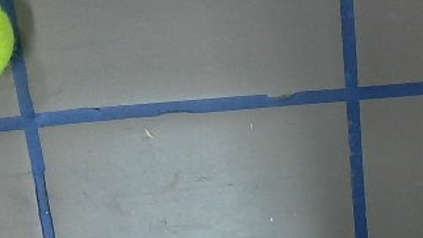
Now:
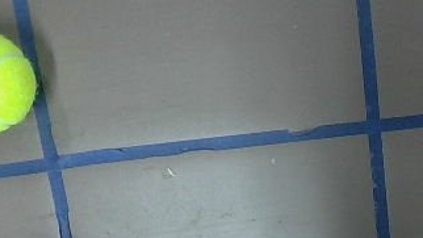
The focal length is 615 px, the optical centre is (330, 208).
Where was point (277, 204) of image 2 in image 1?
[255, 169]
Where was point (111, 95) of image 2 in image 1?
[90, 54]
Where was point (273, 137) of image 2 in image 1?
[253, 101]
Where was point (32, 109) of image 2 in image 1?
[9, 64]
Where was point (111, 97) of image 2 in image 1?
[90, 56]
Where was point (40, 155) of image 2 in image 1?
[16, 112]
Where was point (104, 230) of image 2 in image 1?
[80, 190]
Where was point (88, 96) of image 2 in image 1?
[67, 54]
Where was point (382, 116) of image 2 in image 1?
[361, 84]
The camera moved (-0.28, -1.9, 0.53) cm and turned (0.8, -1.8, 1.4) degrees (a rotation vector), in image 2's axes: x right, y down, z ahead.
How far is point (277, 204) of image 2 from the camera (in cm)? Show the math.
In image 1: (255, 169)
Lens distortion: small
Corrected for the turn = (255, 169) rotated by (-0.8, 1.8, -1.4) degrees = (274, 179)
Parallax in y = 179 - 204 = -25 px
Pixels from centre = 179 - 208 = -29 px
Depth = (focal length * move down - pixels from centre * move ahead) / parallax = (615 * (-1.9) - (-29) * 0.53) / (-25) = (-1168.5 - (-15.37)) / (-25) = -1153.13 / (-25) = 46.1 cm
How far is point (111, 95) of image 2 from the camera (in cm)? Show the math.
In image 1: (90, 54)
Lens distortion: small
Corrected for the turn = (90, 54) rotated by (-0.8, 1.8, -1.4) degrees = (109, 70)
Parallax in y = 70 - 95 = -25 px
Pixels from centre = 70 - 208 = -138 px
Depth = (focal length * move down - pixels from centre * move ahead) / parallax = (615 * (-1.9) - (-138) * 0.53) / (-25) = (-1168.5 - (-73.14)) / (-25) = -1095.36 / (-25) = 43.8 cm
